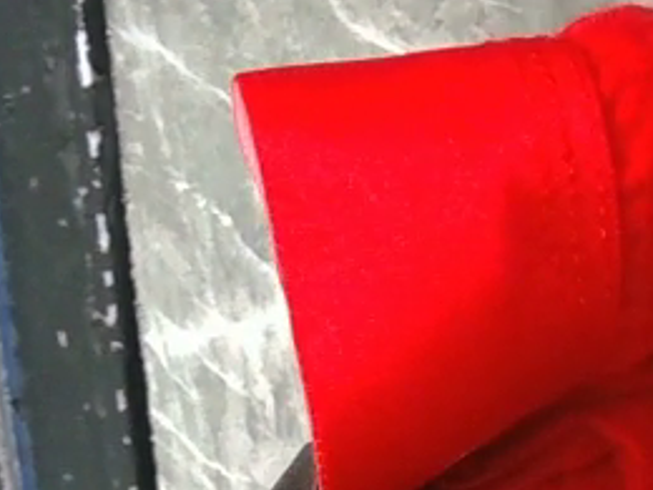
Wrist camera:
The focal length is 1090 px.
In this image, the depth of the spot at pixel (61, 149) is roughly 28.0 centimetres.
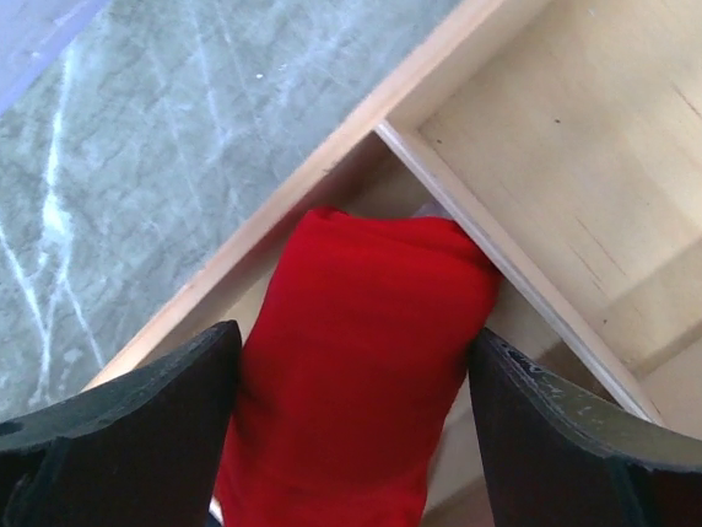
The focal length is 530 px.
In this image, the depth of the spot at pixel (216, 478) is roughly 13.7 centimetres.
